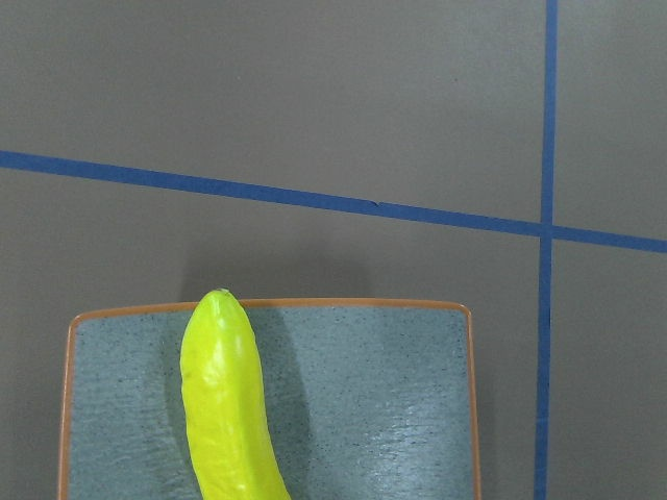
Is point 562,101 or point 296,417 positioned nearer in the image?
point 296,417

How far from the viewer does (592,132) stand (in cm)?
38.5

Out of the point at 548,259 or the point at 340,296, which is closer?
the point at 340,296

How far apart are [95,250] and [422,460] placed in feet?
0.757

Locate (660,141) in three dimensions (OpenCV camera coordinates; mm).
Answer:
(271, -92, 399)

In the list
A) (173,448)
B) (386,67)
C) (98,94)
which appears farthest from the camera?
(386,67)

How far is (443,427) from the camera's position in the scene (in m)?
0.277

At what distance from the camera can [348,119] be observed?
1.116 feet

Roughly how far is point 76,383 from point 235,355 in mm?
77

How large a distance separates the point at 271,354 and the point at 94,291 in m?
0.120

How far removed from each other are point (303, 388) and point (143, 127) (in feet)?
0.629

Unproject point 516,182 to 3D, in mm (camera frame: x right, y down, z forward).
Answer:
(138, -52, 365)

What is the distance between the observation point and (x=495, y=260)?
355 millimetres

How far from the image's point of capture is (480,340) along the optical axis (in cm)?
34.6

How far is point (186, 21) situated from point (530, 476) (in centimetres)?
39.5

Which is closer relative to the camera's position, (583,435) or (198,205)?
(198,205)

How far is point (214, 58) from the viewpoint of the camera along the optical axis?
32.3 cm

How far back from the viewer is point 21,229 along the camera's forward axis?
28.8 cm

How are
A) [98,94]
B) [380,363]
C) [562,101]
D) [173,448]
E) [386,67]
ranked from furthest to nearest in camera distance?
[562,101] > [386,67] > [98,94] > [380,363] > [173,448]

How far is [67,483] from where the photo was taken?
22.9 cm

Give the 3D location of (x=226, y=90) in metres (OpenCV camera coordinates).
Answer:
(-0.071, -0.108, 0.323)

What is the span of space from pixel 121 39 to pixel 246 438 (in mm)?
258

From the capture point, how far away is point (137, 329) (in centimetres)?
24.1
